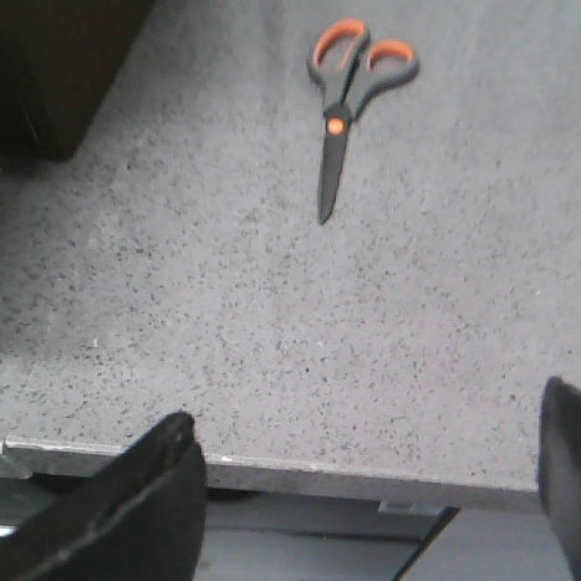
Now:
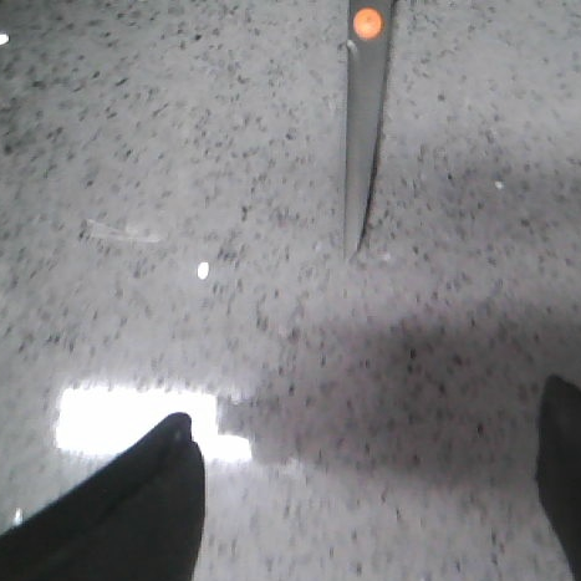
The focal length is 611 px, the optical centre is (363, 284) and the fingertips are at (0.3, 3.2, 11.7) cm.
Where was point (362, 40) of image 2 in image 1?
[332, 134]
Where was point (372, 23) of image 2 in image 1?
[338, 126]
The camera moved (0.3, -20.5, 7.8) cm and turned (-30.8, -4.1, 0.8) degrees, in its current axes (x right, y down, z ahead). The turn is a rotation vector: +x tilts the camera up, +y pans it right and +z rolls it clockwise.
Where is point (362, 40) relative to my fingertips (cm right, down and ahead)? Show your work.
In image 1: (332, 134)
Lens distortion: small
Without the rotation = (332, 134) rotated by (30.8, 4.1, -0.8) degrees = (368, -317)
Shift in y = -317 - 40 = -357 px
Pixels from centre = -317 - 284 = -601 px
Depth = (focal length × move down - pixels from centre × move ahead) / shift = (611 × (-20.5) - (-601) × 7.8) / (-357) = (-12525.5 - (-4687.8)) / (-357) = -7837.7 / (-357) = 22.0 cm
Right of the camera = (x - centre x) × depth / focal length = (362 - 363) × 22.0 / 611 = 0.0 cm
Down from the camera = (y - centre y) × depth / focal length = (40 - 284) × 22.0 / 611 = -8.8 cm
Offset = (right, down, depth) - fingertips = (0.0, -8.8, 22.0) - (0.3, 3.2, 11.7) = (-0.3, -12.0, 10.3) cm
Would closing now pinch that exact spot? no
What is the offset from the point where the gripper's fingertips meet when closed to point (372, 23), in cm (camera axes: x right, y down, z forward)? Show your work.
In image 1: (338, 126)
Lens distortion: small
Without the rotation = (338, 126) rotated by (30.8, 4.1, -0.8) degrees = (376, -333)
Shift in y = -333 - 23 = -356 px
Pixels from centre = -333 - 284 = -617 px
Depth = (focal length × move down - pixels from centre × move ahead) / shift = (611 × (-20.5) - (-617) × 7.8) / (-356) = (-12525.5 - (-4812.6)) / (-356) = -7712.9 / (-356) = 21.7 cm
Right of the camera = (x - centre x) × depth / focal length = (372 - 363) × 21.7 / 611 = 0.3 cm
Down from the camera = (y - centre y) × depth / focal length = (23 - 284) × 21.7 / 611 = -9.3 cm
Offset = (right, down, depth) - fingertips = (0.3, -9.3, 21.7) - (0.3, 3.2, 11.7) = (0.0, -12.5, 10.0) cm
Would closing now pinch that exact spot? no
